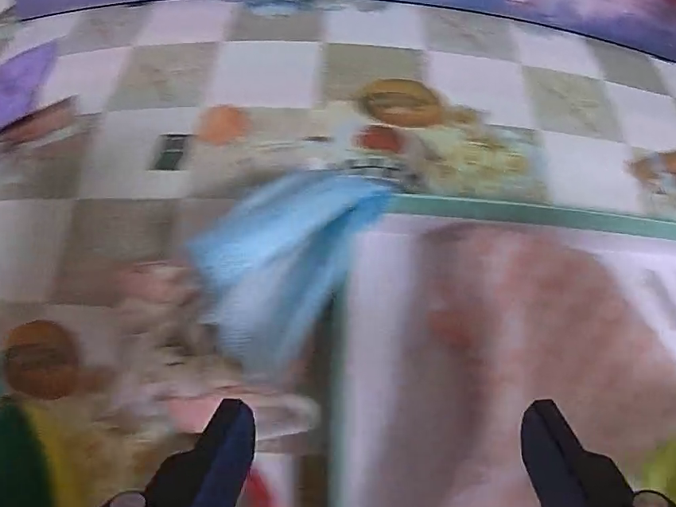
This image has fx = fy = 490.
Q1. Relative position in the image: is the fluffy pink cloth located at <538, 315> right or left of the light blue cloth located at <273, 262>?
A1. right

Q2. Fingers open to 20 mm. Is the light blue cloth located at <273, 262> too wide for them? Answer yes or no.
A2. yes

